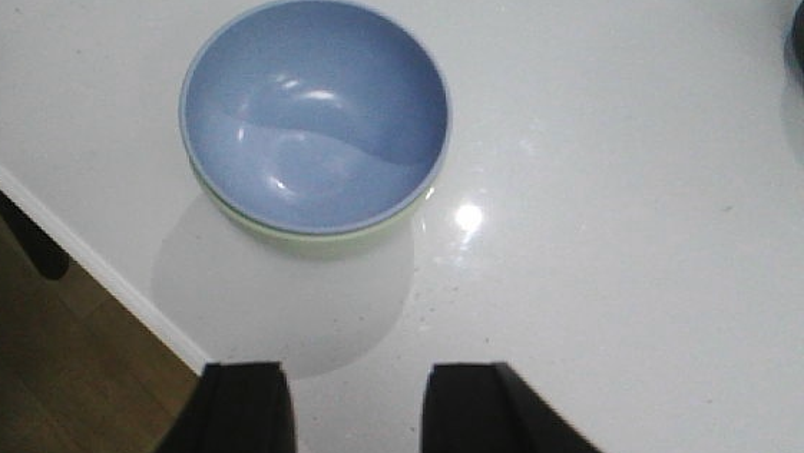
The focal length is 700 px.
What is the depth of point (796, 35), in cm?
47.2
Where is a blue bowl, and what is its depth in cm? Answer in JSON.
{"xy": [314, 103], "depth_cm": 40.7}
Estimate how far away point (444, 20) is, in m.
0.486
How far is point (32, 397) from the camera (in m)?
1.156
